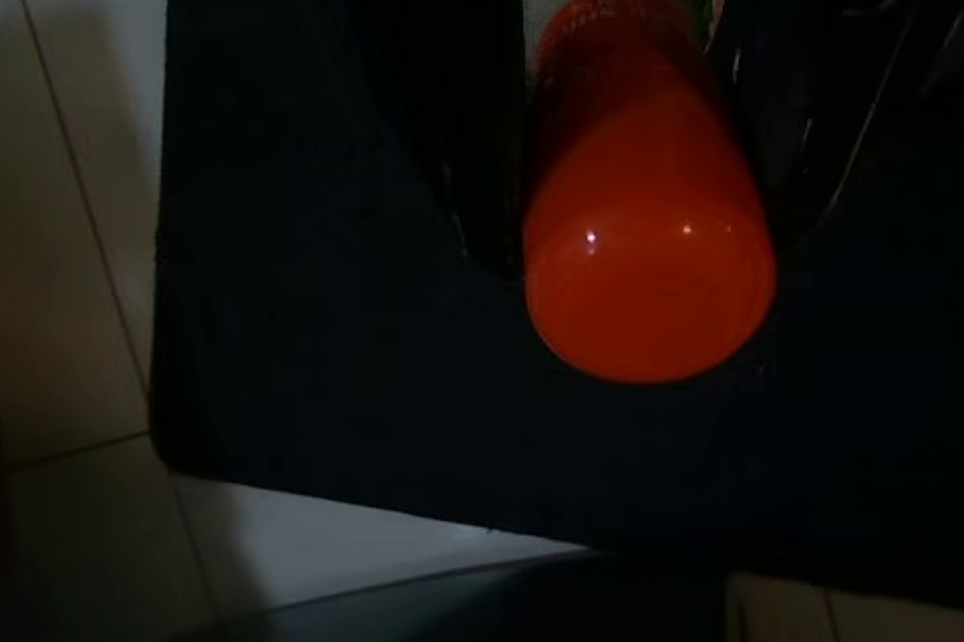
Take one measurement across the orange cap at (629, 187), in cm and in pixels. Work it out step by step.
True size ~ 2.0 cm
Edges: (534, 187), (755, 187)
Apparent size = 755 - 534 = 221 px
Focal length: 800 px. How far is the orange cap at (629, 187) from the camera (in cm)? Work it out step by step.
Distance = focal length * true size / apparent size = 800 * 2.0 / 221 = 7.2 cm
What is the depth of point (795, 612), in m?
0.696
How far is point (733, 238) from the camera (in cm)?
6.9
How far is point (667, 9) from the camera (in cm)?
9.5
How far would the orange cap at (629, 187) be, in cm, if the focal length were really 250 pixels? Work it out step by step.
Distance = focal length * true size / apparent size = 250 * 2.0 / 221 = 2.3 cm
